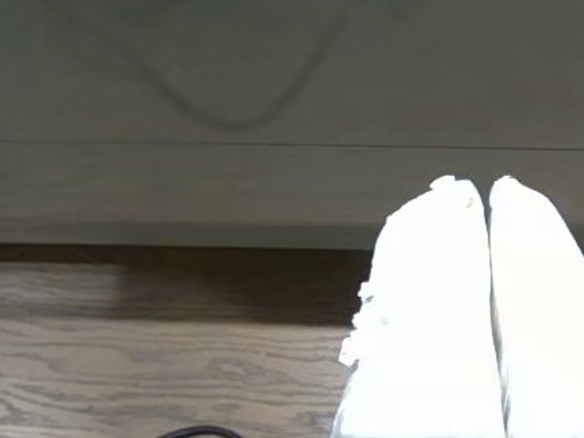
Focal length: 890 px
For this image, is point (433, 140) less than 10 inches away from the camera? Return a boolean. false
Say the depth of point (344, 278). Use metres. 0.904 metres
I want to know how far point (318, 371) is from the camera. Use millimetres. 876 millimetres
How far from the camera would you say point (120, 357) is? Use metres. 0.912 metres
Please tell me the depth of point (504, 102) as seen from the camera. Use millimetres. 492 millimetres
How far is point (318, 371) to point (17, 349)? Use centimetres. 30.8 centimetres
